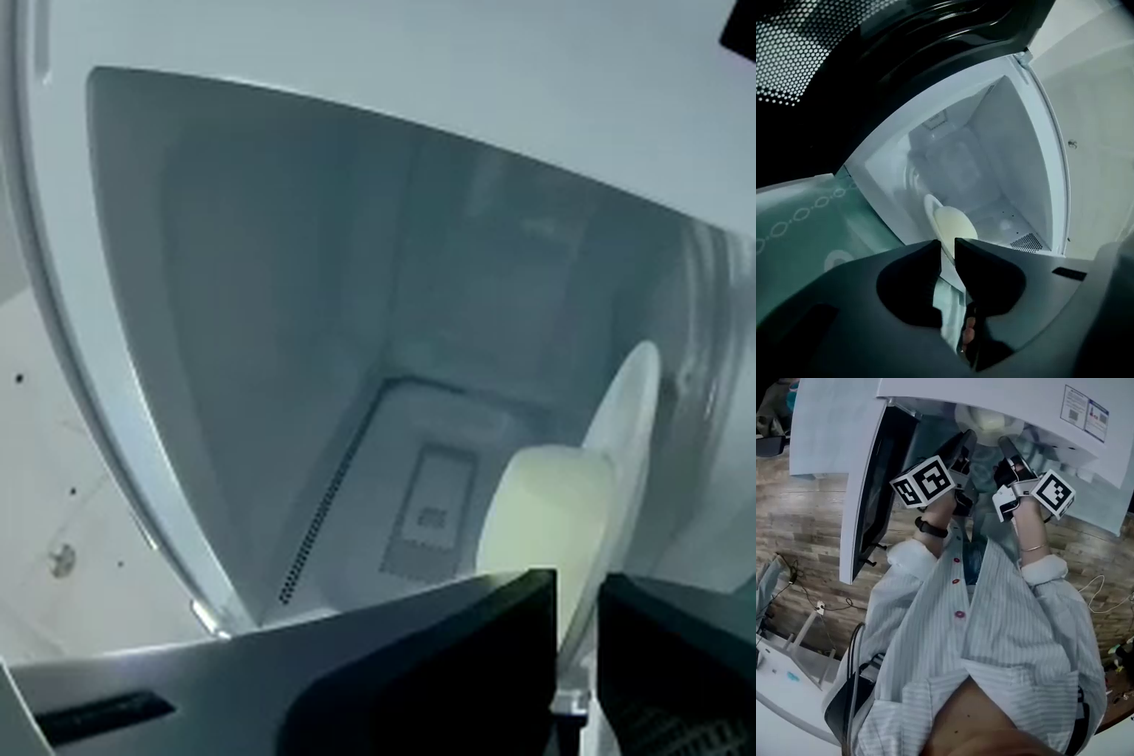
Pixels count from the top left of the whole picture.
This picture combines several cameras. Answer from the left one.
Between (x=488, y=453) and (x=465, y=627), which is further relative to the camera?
(x=488, y=453)

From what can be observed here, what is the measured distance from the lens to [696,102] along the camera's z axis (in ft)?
0.172

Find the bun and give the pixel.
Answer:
[541,512]

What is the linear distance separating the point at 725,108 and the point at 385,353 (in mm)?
362

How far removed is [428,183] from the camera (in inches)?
11.76

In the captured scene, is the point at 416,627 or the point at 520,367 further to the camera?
the point at 520,367

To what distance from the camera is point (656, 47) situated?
0.165 ft

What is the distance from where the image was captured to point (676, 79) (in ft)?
0.170

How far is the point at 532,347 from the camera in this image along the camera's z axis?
1.162 feet

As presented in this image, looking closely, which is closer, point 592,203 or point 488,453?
point 592,203

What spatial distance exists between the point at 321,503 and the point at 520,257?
0.228 meters

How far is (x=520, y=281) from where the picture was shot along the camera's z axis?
322 mm

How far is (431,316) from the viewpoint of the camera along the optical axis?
1.236ft

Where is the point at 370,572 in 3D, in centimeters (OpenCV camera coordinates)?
(-1.1, 13.2, 30.3)

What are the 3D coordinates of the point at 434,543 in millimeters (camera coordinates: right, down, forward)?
(36, 125, 326)

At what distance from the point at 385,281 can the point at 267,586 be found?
0.226 m

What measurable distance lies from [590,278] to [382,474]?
226 millimetres

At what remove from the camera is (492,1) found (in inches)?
2.33
